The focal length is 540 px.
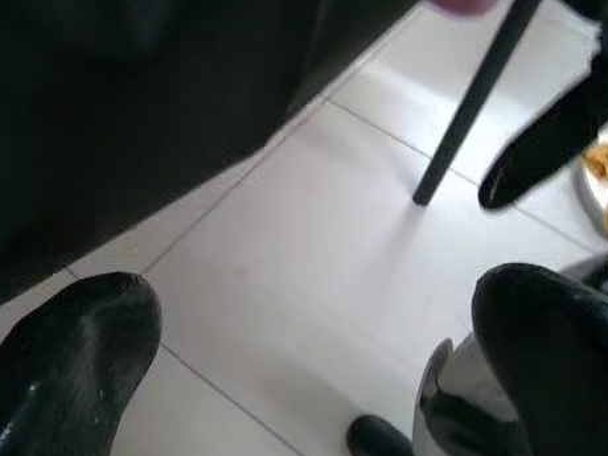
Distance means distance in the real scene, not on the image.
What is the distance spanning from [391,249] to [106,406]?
2.610 feet

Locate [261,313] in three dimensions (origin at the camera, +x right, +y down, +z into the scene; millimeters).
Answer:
(-65, 130, 799)

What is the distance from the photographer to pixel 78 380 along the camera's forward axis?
0.222 feet

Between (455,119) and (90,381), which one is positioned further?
(455,119)

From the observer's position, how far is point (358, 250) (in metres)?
0.85

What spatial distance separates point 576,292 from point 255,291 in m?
0.74

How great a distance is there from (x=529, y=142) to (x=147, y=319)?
8.15 inches

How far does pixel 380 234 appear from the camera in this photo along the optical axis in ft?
2.84

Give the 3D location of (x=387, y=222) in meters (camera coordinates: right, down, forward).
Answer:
(0.134, -0.007, 0.876)

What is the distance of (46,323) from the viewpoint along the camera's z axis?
0.231 feet

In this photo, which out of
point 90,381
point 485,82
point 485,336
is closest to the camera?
point 90,381

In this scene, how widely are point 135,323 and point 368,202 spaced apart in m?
0.81

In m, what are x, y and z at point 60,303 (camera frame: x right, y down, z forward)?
(-0.036, 0.011, 0.076)

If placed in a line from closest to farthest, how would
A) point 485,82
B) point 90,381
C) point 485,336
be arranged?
1. point 90,381
2. point 485,336
3. point 485,82

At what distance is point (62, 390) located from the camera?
63mm

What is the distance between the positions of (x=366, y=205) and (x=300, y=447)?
1.280ft

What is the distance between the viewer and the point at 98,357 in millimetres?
75

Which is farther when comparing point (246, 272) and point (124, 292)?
point (246, 272)

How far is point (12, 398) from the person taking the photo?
0.06 m

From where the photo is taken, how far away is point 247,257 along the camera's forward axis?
0.83 metres

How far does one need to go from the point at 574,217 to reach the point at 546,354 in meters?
0.93

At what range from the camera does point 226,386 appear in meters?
0.74
